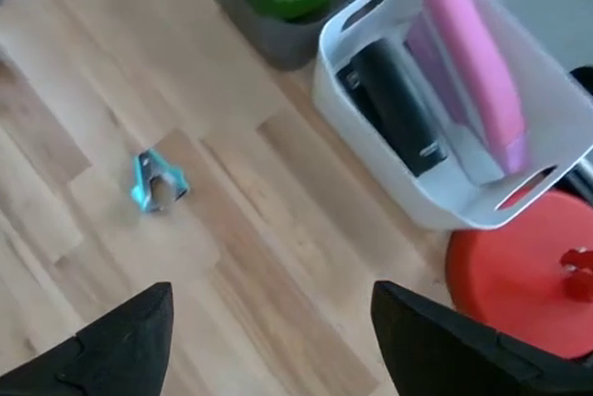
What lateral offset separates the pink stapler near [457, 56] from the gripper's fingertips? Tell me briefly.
About 6.3 inches right.
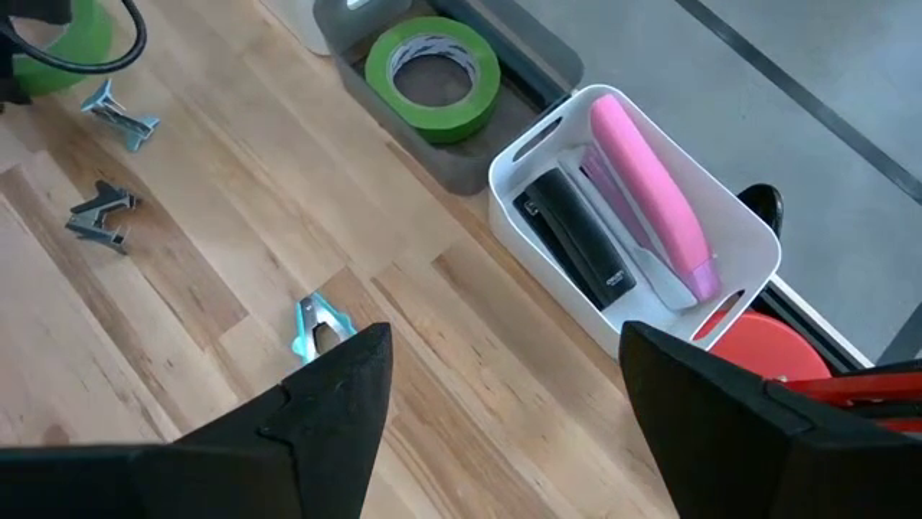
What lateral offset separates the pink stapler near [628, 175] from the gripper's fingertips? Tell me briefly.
About 4.4 inches right.
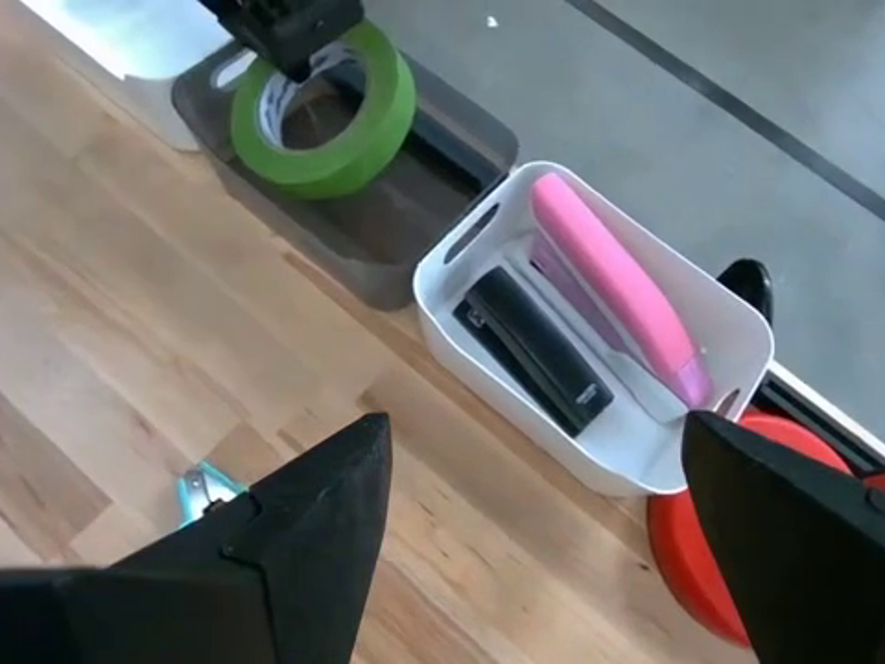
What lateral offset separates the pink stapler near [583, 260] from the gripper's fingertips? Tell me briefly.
About 1.9 inches right.
